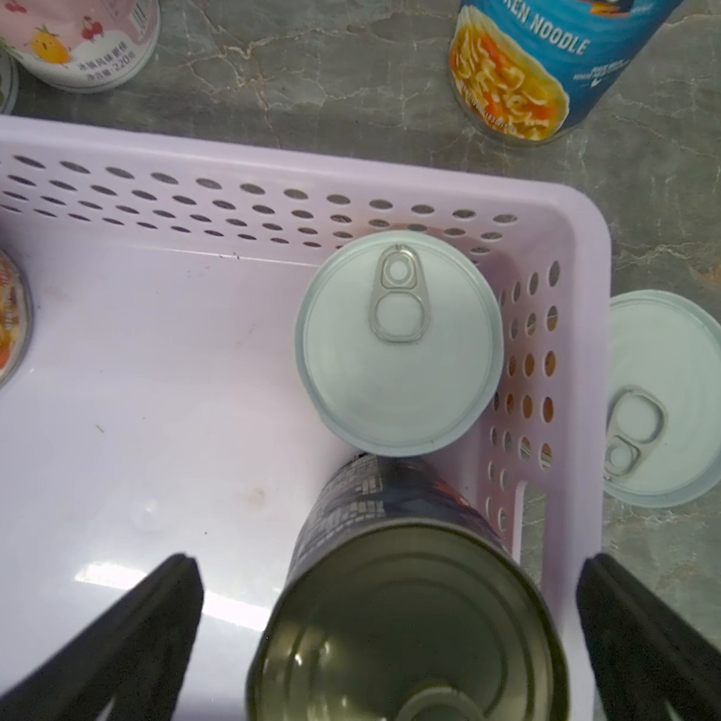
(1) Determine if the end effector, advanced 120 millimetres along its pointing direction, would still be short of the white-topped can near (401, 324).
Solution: no
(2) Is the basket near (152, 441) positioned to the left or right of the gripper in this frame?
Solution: left
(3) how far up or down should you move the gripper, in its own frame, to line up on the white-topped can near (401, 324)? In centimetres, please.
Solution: up: 3.3 centimetres
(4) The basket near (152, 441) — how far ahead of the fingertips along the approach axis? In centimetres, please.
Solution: 9.1 centimetres
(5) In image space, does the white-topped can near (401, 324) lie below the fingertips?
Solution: no
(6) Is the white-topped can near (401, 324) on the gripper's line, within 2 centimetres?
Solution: no
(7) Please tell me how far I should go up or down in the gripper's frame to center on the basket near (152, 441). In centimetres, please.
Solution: down: 3.4 centimetres
